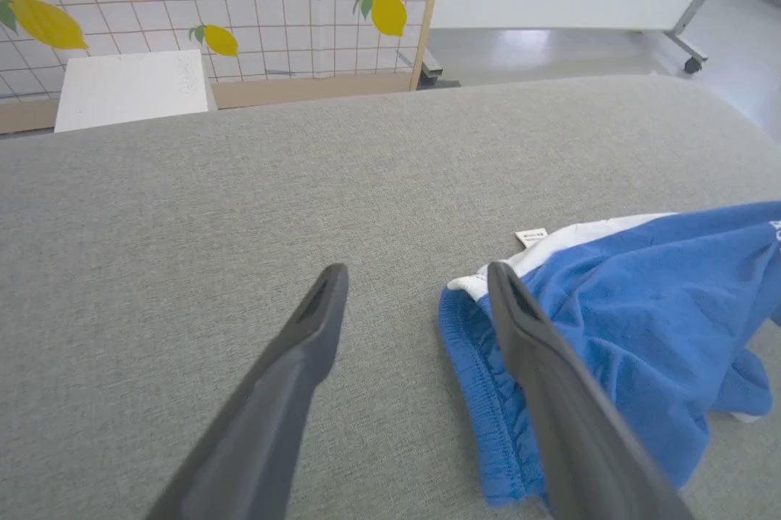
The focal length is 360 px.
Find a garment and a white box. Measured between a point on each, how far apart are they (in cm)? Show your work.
Garment: pixel (656, 288), depth ≈ 19.5 cm
White box: pixel (123, 88), depth ≈ 57.6 cm
Offset in the image plane ≈ 67.1 cm
Depth offset = 57.6 - 19.5 = 38.1 cm
Distance = √(offset in the image plane² + depth offset²) = √(67.1² + 38.1²) = 77.2 cm
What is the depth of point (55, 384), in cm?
16.3
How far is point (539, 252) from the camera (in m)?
0.218
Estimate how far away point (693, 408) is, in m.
0.152
